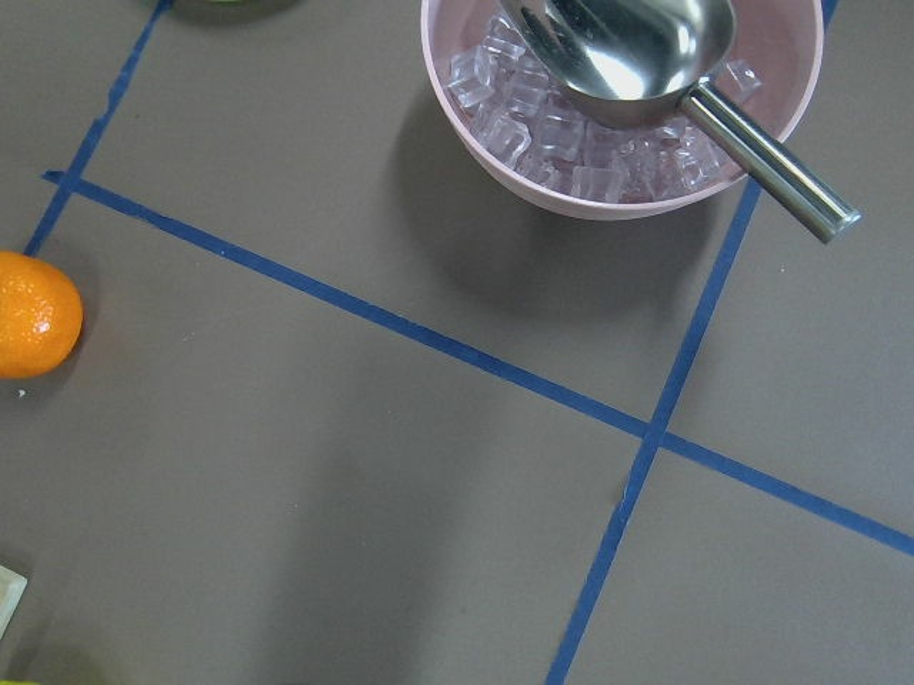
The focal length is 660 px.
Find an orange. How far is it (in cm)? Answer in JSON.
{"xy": [39, 300], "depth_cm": 37.3}
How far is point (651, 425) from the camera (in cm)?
39.4
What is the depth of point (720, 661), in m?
0.376
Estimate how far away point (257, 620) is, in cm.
38.4
